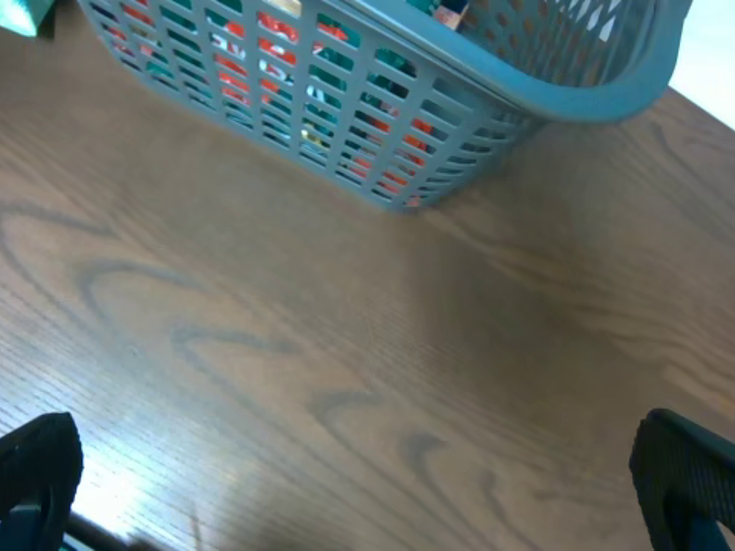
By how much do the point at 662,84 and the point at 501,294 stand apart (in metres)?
0.285

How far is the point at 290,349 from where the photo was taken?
449mm

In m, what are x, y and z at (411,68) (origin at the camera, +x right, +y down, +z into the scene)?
(0.025, -0.120, 0.286)

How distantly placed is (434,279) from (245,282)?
18.3 centimetres

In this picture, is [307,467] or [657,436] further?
[307,467]

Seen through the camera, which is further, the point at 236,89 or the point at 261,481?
the point at 261,481

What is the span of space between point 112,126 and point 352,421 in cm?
35.5

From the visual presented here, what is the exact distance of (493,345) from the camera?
0.493m

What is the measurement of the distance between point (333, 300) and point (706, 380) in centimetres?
41.4

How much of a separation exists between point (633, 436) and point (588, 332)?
11.1 cm

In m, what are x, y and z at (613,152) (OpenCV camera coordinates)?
(0.289, -0.145, 0.585)

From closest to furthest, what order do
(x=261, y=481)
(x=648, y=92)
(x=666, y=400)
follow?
(x=648, y=92) → (x=261, y=481) → (x=666, y=400)

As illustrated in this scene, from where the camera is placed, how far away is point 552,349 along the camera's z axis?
50.5cm

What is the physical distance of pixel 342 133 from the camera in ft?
1.218

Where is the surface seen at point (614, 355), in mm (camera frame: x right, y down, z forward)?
(258, 84, 519)

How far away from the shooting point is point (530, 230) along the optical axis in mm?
535

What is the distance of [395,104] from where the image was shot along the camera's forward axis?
0.996 ft

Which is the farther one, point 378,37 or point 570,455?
point 570,455

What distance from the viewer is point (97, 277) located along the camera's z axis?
1.404 ft

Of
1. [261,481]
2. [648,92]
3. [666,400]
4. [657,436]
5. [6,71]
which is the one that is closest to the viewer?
[657,436]

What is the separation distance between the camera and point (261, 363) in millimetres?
441

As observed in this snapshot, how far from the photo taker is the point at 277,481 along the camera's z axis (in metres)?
0.421

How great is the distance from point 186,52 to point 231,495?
1.160ft
